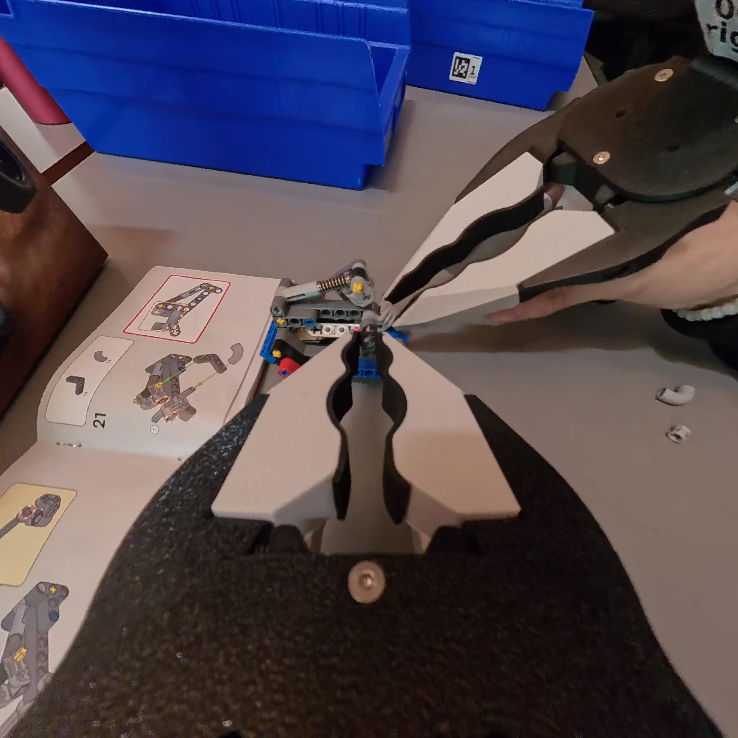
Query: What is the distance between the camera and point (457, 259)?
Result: 16.9 centimeters.
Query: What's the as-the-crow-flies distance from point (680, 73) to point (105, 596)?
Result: 24.5 centimeters.
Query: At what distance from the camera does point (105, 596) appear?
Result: 5.1 centimeters.
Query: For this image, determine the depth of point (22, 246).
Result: 16.9 centimeters.
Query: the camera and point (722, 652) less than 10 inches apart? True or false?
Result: True.
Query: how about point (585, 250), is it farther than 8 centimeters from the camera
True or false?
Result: True.
